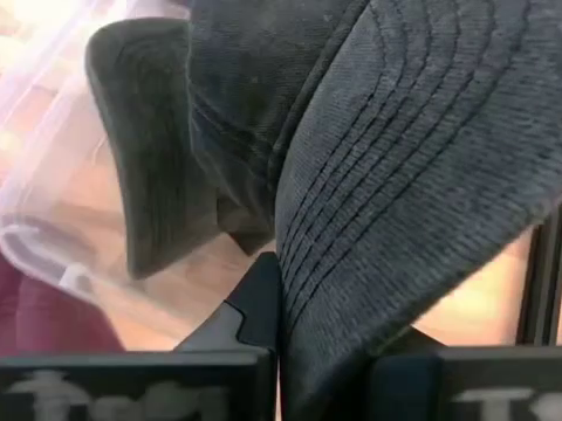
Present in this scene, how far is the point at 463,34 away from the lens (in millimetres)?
69

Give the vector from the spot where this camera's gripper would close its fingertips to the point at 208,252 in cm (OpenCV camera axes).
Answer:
(-6.8, 1.8, 22.7)

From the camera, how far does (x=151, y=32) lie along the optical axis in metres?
0.190

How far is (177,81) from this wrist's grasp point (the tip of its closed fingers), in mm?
135

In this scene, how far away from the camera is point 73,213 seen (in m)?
0.328

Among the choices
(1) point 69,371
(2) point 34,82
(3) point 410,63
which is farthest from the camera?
(2) point 34,82

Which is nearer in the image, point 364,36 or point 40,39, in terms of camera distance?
point 364,36

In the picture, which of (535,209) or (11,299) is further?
(11,299)

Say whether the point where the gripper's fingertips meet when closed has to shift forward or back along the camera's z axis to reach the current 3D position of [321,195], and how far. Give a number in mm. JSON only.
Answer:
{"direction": "back", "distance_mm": 24}

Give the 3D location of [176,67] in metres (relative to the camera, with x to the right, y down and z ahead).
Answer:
(-0.055, -0.075, 0.195)

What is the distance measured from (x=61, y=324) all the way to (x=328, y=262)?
31.0 cm

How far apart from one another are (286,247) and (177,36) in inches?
6.10

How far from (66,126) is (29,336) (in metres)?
0.189

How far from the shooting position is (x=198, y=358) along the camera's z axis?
0.112ft

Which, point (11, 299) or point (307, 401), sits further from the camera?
point (11, 299)

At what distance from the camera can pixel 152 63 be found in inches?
7.42

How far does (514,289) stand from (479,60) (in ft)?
1.215

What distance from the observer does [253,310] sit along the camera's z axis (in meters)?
0.070

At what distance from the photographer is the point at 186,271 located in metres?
0.331

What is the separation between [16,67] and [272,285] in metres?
0.401

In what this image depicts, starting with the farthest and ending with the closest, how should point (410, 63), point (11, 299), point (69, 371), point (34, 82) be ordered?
point (34, 82)
point (11, 299)
point (410, 63)
point (69, 371)

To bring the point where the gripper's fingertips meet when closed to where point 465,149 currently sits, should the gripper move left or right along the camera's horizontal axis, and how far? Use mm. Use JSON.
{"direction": "right", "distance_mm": 27}

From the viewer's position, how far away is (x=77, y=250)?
1.054 feet

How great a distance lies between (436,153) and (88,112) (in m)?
0.363

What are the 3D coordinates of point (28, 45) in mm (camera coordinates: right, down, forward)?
(-249, -164, 357)

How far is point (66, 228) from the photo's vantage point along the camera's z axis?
324 mm

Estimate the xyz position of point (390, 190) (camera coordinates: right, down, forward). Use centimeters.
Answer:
(2.0, -0.4, 7.2)
